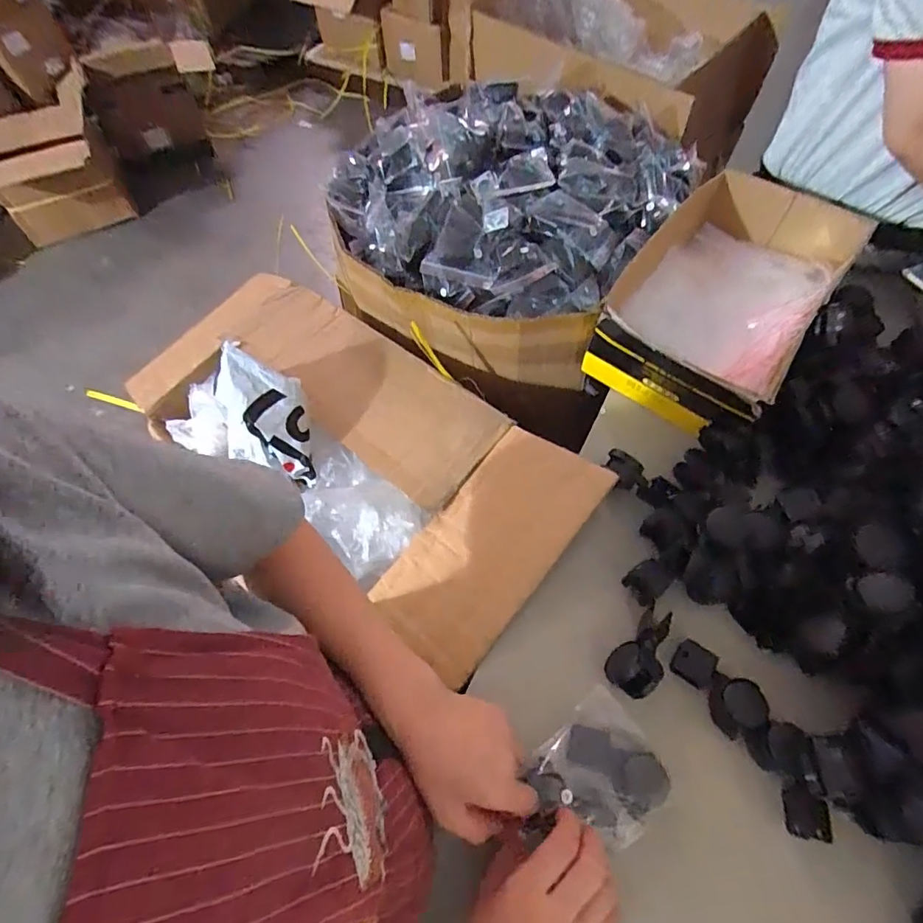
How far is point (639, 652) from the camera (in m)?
0.46
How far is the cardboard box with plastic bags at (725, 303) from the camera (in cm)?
64.8
